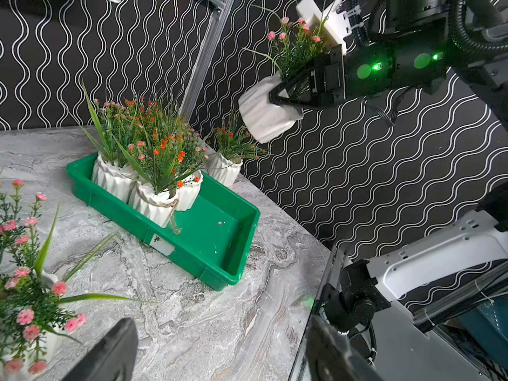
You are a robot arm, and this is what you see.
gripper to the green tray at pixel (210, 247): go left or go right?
left
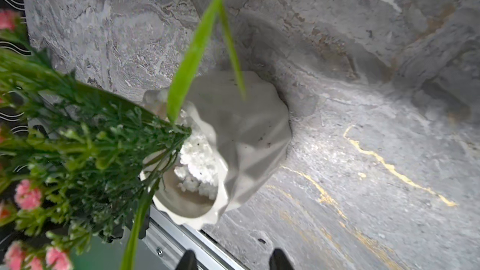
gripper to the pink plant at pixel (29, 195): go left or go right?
left
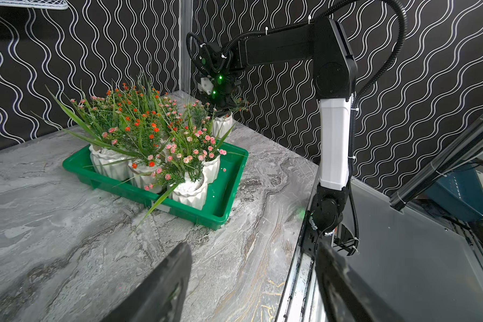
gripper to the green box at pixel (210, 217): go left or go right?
left
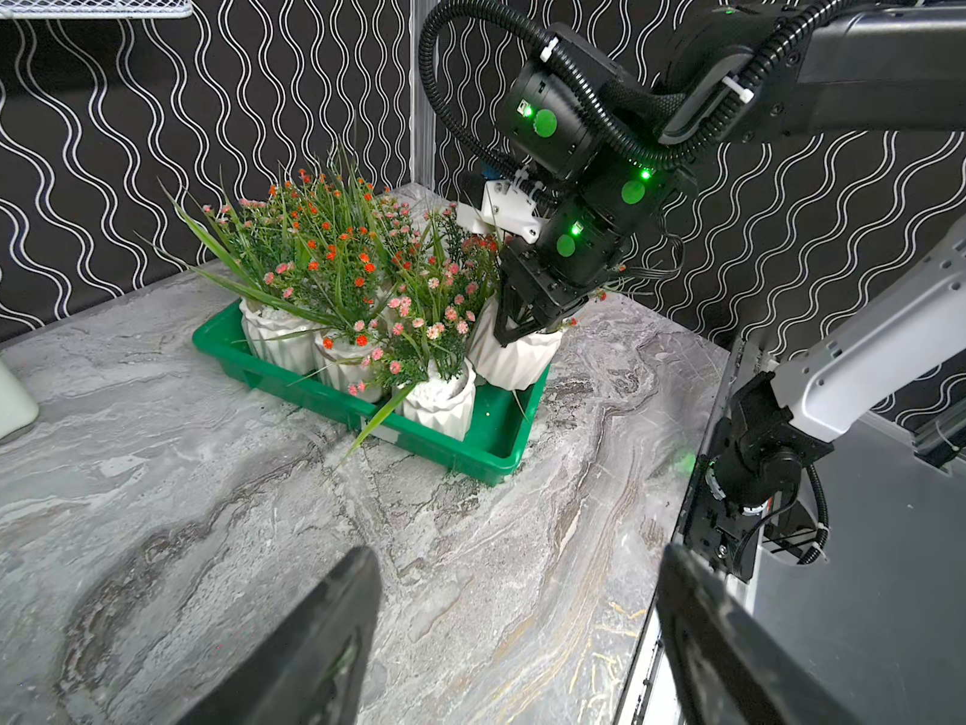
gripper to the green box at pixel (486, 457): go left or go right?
left
